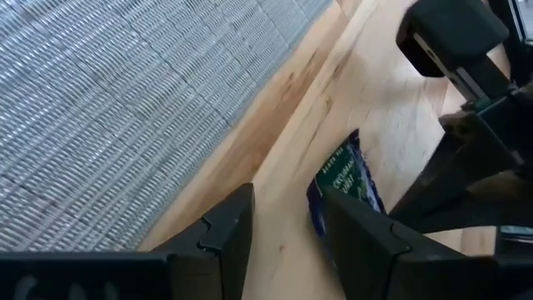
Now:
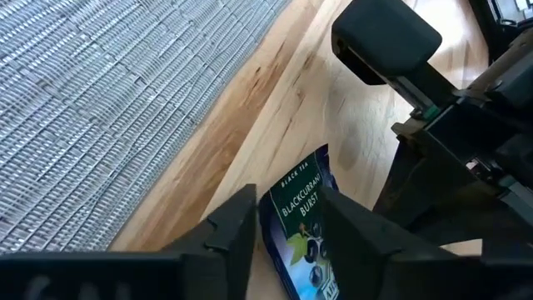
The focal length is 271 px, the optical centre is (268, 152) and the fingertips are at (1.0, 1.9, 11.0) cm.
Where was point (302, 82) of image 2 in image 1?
[331, 90]
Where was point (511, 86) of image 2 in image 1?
out of view
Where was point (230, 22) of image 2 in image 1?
[267, 28]
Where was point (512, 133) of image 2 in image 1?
out of view
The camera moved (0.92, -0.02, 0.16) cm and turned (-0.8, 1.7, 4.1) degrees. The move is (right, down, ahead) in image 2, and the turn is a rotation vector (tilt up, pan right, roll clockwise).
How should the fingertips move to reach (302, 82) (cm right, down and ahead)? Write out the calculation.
Same point in image 1: (331, 90)
Lens distortion: small
Corrected for the turn = (331, 90) rotated by (0.8, -1.7, -4.1) degrees = (318, 82)
Shift in x = 318 - 302 = 16 px
Pixels from centre = 318 - 268 = 50 px
Depth = (focal length * move right - pixels from centre * move ahead) / shift = (271 * 0.92 - 50 * 0.16) / 16 = (249.32 - 8) / 16 = 241.32 / 16 = 15.1 cm
Right of the camera = (x - centre x) * depth / focal length = (302 - 268) * 15.1 / 271 = 1.9 cm
Down from the camera = (y - centre y) * depth / focal length = (82 - 152) * 15.1 / 271 = -3.9 cm
From the fingertips = (right, down, depth) - fingertips = (1.9, -3.9, 15.1) - (1.0, 1.9, 11.0) = (0.9, -5.8, 4.1) cm
Between the fingers? no
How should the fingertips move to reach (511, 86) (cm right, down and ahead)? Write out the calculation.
Same point in image 1: out of view, so can't triangulate
Depth: about 10.2 cm
Right of the camera: about 9.3 cm
Down from the camera: about -2.5 cm
From the fingertips = (right, down, depth) - fingertips = (9.3, -2.5, 10.2) - (1.0, 1.9, 11.0) = (8.3, -4.4, -0.8) cm
Between the fingers? no
